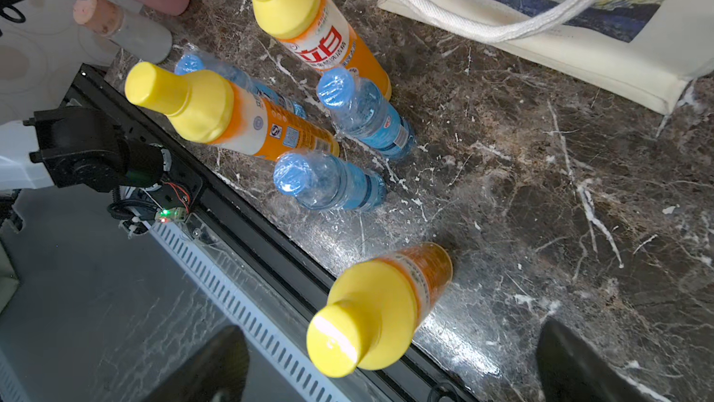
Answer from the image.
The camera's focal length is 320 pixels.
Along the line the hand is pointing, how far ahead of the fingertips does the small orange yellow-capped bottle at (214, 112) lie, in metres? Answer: 0.163 m in the pointing direction.
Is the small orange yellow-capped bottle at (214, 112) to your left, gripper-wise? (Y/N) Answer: Y
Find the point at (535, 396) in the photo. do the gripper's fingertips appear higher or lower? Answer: The gripper's fingertips are higher in the photo.
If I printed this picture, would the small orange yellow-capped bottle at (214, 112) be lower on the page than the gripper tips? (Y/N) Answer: N.
